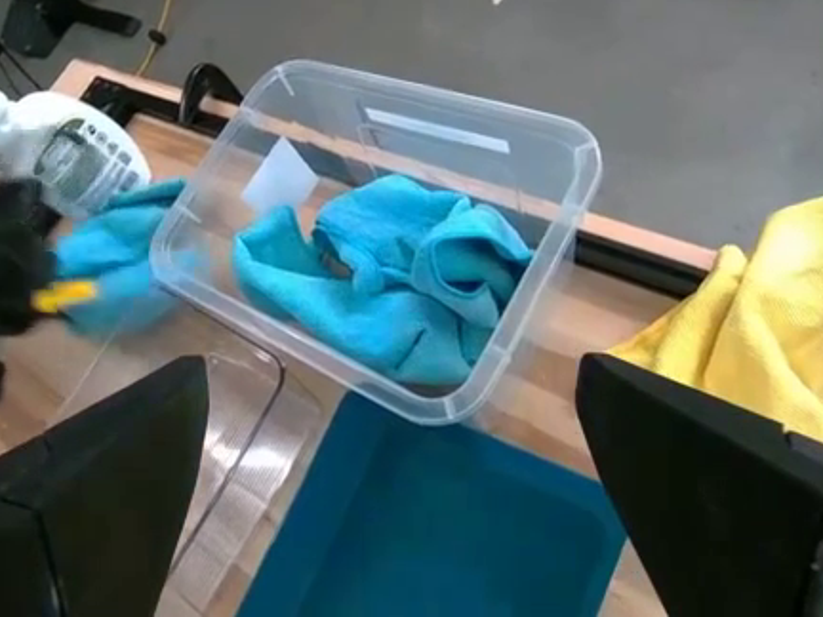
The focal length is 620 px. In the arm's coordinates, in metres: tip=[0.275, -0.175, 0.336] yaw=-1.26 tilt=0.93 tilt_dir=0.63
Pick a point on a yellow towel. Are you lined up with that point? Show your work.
Yellow towel: at (802, 334)
Spot straight below the gripper: (570, 553)
Error right in the image ≈ 0.156 m
Error up in the image ≈ 0.116 m
Image right, in the arm's axes = (cos(yaw), sin(yaw)) = (cos(-1.26), sin(-1.26)) = (0.306, -0.952)
Image up, in the arm's axes = (-sin(yaw), cos(yaw)) = (0.952, 0.306)
Move = error right × image right + error up × image up = 0.156 × (0.306, -0.952) + 0.116 × (0.952, 0.306) = (0.158, -0.113) m
Target = tip + move = (0.275, -0.175) + (0.158, -0.113) = (0.433, -0.288) m
Length of the move = √(0.158² + (-0.113)²) = 0.194 m
Lined up (within 0.02 m)? 0.194 ≥ 0.02, so no
